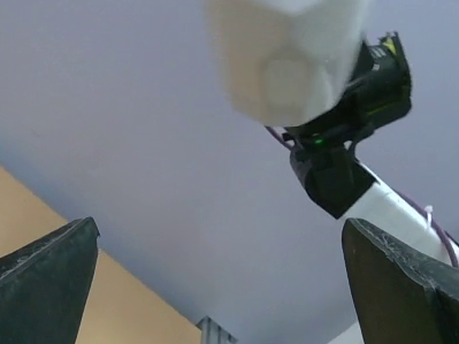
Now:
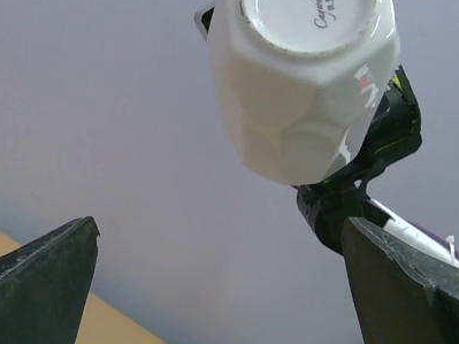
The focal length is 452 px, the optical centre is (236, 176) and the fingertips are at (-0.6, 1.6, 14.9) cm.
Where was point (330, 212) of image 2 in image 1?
[320, 170]
